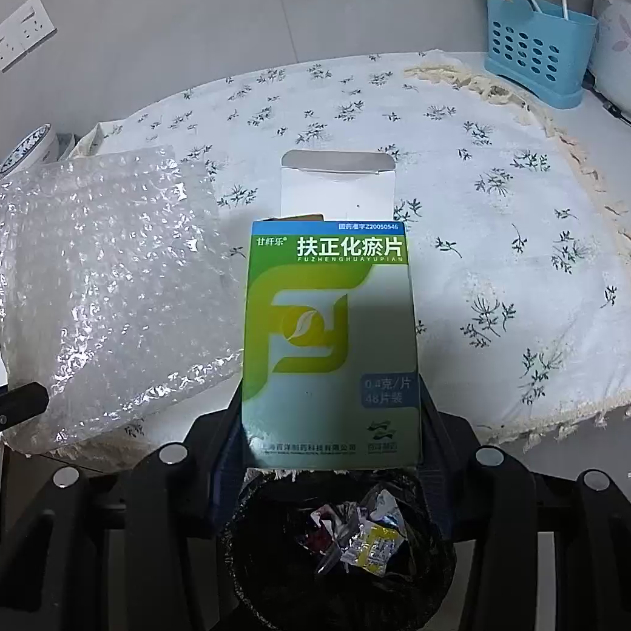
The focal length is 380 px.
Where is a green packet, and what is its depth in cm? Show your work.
Pixel: (331, 394)
Endpoints: (244, 345), (415, 345)
Size in pixels = 415 - 244 = 171 px
Real size ~ 4.7 cm
Distance = focal length * real size / size in pixels = 380 * 4.7 / 171 = 10.4 cm
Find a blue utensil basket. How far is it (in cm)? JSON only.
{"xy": [543, 51], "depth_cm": 35.3}
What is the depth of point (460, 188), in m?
0.337
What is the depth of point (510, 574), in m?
0.042
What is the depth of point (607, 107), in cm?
38.7
